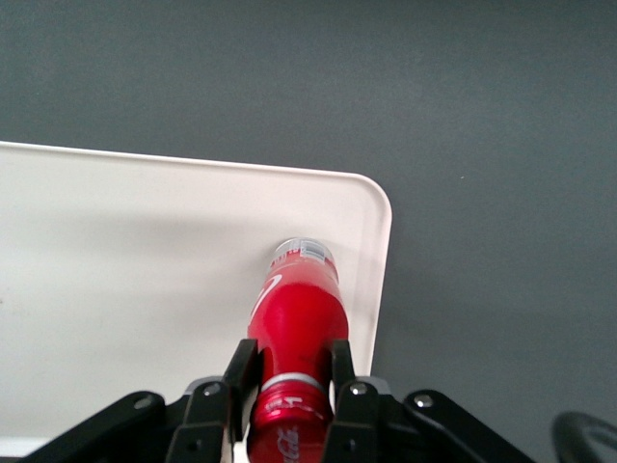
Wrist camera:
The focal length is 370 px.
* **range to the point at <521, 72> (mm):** 282
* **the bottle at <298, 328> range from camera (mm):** 146
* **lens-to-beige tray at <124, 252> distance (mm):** 288
